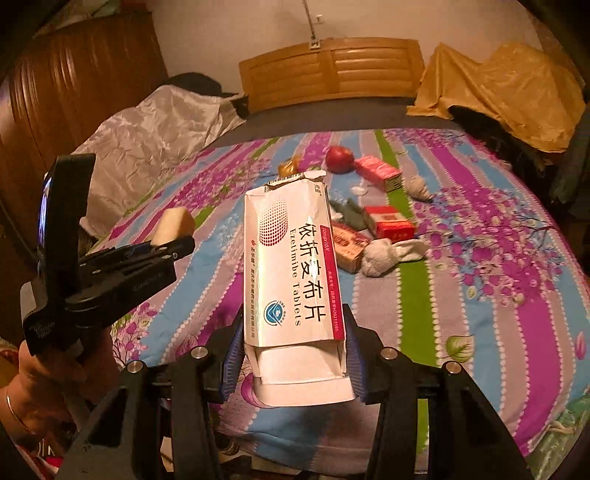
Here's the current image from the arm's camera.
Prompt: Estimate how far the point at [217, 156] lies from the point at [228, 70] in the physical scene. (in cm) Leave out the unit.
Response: 133.6

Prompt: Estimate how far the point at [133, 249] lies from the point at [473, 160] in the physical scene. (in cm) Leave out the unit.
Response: 81.8

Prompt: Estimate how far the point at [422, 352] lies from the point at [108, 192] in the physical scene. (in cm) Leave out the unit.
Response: 141.8

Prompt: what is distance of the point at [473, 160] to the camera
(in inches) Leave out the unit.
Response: 19.4

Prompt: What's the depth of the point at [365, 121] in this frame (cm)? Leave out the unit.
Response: 95.5

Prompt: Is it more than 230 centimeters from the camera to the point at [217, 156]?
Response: No.

